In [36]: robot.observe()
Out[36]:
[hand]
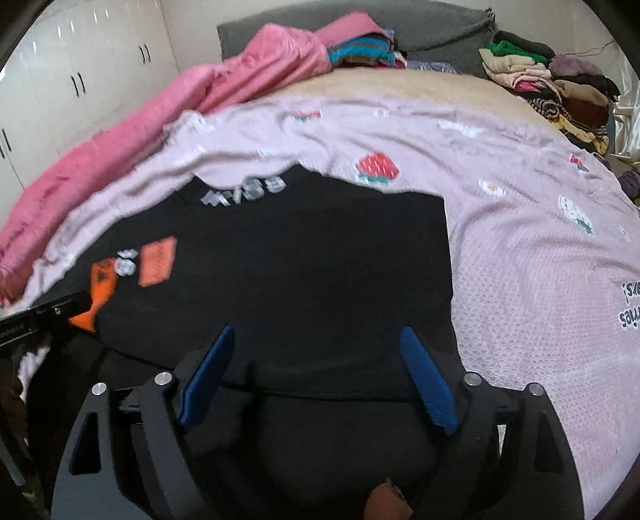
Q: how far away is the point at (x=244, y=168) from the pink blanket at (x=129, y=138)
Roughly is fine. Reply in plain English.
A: roughly 46 cm
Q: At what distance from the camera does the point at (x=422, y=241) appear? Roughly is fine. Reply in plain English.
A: It's about 16 cm away.
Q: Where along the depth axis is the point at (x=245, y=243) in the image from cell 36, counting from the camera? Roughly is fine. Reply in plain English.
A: Maybe 19 cm.
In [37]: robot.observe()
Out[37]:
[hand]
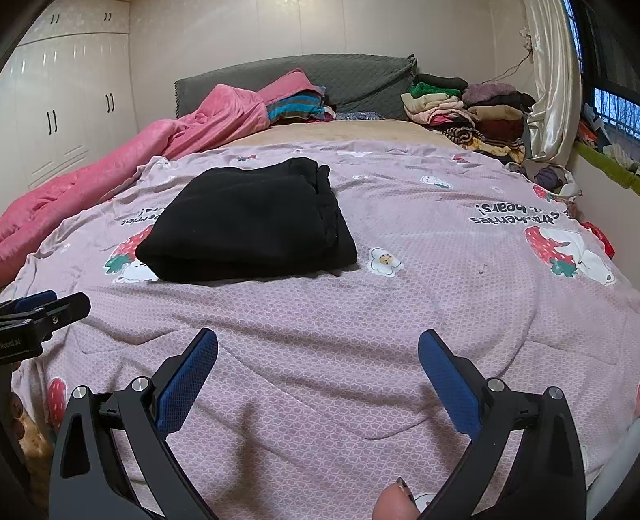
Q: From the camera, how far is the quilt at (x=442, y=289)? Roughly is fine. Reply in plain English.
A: The quilt at (x=442, y=289) sits about 18 cm away.
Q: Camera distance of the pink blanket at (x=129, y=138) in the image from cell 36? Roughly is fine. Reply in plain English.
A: Somewhere near 44 cm.
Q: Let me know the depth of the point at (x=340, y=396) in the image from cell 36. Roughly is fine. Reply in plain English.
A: Depth: 11 cm.
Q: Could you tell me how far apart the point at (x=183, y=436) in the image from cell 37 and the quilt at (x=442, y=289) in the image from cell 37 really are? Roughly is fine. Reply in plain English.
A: That's roughly 21 cm.
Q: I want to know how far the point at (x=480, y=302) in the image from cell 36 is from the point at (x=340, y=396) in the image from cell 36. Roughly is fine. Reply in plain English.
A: Somewhere around 11 cm.
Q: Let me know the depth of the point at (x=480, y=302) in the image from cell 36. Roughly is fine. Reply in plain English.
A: Looks like 14 cm.
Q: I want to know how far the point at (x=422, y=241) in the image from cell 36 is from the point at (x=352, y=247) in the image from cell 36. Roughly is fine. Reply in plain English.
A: ~5 cm
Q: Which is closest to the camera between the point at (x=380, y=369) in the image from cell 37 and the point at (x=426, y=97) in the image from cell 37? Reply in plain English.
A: The point at (x=380, y=369) in the image from cell 37 is nearer the lens.
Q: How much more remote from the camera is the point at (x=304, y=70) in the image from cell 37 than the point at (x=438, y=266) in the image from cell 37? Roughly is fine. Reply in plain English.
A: 141 cm behind.
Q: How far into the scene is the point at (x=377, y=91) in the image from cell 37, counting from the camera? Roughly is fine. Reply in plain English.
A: The depth is 165 cm.
